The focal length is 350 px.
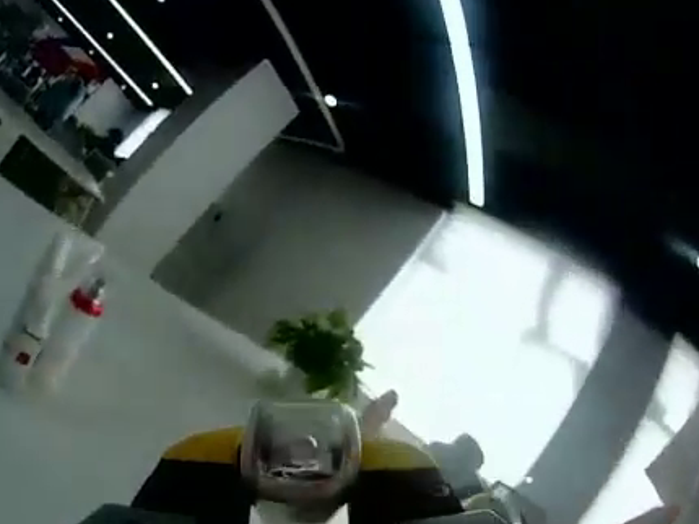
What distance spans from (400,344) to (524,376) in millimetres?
941

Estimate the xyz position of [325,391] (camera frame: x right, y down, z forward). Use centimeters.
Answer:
(-7.2, 43.5, 110.4)

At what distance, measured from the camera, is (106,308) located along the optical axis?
1.958 feet

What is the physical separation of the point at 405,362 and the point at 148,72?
5338 mm

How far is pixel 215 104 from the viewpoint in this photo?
2.383 meters

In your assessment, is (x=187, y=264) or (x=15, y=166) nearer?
(x=15, y=166)

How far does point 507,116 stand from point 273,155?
2599mm

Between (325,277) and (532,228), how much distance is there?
5.937ft

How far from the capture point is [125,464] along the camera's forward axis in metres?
0.276

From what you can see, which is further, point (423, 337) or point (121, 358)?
point (423, 337)

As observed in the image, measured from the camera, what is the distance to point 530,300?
231.9 centimetres

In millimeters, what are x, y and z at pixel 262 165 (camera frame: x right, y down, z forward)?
(-959, -1101, 3704)

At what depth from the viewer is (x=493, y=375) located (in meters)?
2.137

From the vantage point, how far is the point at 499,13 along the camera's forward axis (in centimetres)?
145.7

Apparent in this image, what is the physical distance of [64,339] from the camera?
0.267 m

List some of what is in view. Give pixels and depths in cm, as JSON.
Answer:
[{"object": "tall white tube", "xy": [44, 316], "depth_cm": 22.8}]

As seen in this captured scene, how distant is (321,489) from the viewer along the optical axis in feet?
0.243
